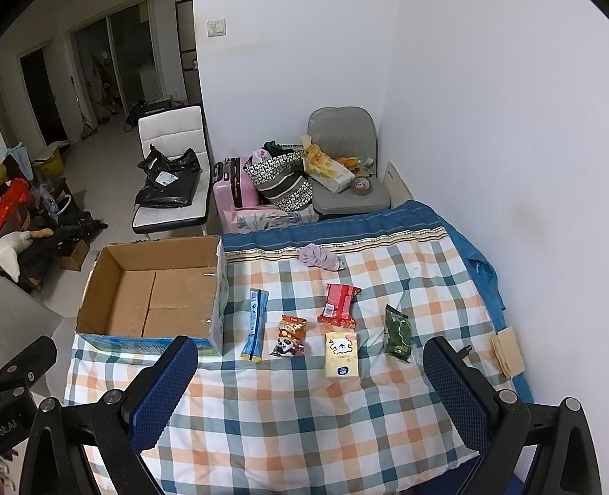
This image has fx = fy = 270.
[request] Depth to the purple cloth seen at (320, 257), please. A rough figure will do. Reply in plain English.
[reply] Depth: 70 cm.
[request] Give me the depth of the blue stick packet seen at (255, 324). A rough figure will do. Reply in plain English.
[reply] Roughly 57 cm from the viewpoint.
[request] Where along the depth axis is the yellow tissue pack seen at (343, 354), counting from the camera? A rough figure will do. Reply in plain English.
[reply] About 51 cm from the camera.
[request] Give me the depth of the empty open cardboard box seen at (154, 290). A rough figure will do. Reply in plain English.
[reply] Around 63 cm.
[request] Does the tan card seen at (507, 350) lie farther from the camera than pixel (105, 150)? Return a boolean.
[reply] false
[request] how far behind the checked cloth table seen at (313, 404), depth-wise, is the green packet seen at (397, 332)? A rough figure will do. Reply in plain English.
[reply] That's about 8 cm.
[request] Say the depth of the panda snack bag seen at (288, 336). A rough figure will do. Reply in plain English.
[reply] About 53 cm.
